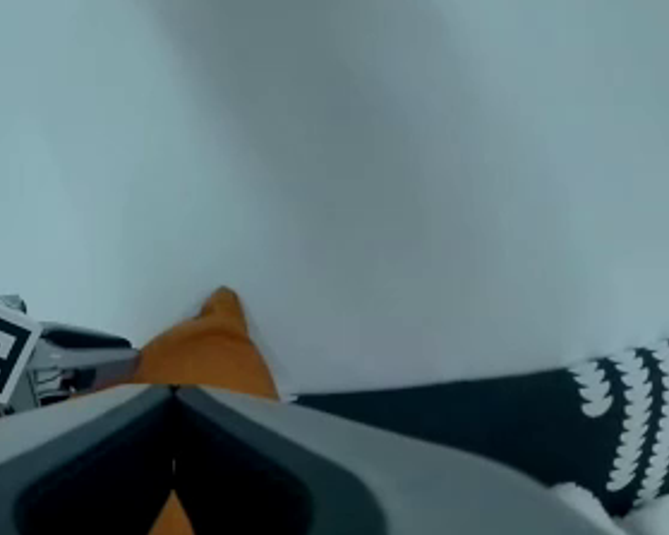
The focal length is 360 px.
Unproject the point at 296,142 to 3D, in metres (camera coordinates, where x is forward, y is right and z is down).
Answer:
(0.357, -0.034, -0.125)

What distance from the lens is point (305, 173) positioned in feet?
1.219

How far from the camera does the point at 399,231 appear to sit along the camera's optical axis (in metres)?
0.404

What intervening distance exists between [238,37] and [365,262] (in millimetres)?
271

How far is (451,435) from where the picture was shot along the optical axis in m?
0.441

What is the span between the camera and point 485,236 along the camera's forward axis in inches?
16.22

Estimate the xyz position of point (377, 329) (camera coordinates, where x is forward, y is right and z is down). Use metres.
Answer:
(0.450, 0.051, 0.072)

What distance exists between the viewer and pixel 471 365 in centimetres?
47.8

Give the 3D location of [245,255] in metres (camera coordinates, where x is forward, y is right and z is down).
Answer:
(0.403, -0.097, -0.012)

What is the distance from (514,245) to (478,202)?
68 millimetres

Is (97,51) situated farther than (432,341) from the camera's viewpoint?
No

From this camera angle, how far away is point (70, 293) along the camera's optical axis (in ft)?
1.344

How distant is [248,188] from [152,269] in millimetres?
160

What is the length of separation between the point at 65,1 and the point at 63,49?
0.194 ft

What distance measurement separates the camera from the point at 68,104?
1.013 ft

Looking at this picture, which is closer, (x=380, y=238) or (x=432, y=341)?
(x=380, y=238)

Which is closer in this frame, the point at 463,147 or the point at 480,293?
the point at 463,147

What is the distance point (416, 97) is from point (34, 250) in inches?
20.11

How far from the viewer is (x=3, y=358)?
0.177m

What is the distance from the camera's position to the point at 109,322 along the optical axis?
1.416ft

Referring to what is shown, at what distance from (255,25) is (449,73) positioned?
0.196m
